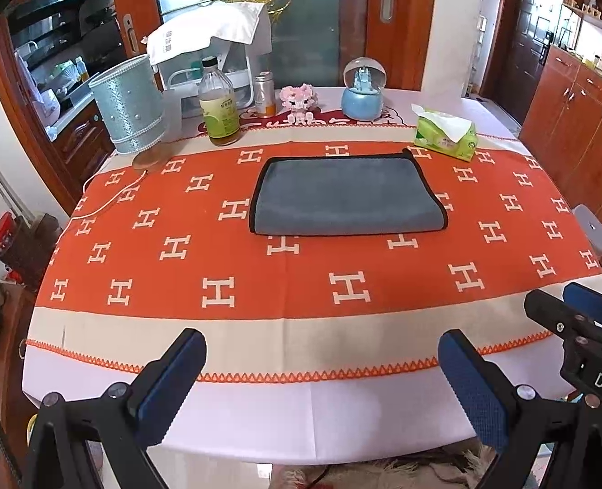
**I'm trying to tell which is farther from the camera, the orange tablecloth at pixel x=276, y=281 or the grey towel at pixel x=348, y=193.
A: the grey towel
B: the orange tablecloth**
A

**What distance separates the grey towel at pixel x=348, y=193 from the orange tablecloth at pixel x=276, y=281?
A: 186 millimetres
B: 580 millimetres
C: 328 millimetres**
A

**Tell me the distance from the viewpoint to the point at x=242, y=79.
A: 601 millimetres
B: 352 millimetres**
A

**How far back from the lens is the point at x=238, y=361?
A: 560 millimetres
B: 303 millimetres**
B

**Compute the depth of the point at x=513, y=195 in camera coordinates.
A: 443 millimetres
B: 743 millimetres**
A

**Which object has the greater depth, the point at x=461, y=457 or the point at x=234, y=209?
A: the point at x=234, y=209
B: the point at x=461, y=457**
A

